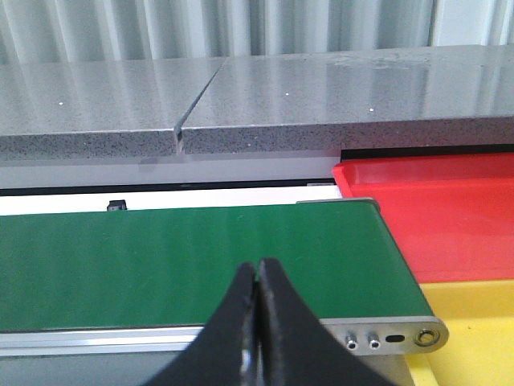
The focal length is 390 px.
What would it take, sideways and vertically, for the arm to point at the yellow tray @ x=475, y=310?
17.9 cm right, then 14.4 cm down
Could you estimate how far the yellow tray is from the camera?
33.2 cm
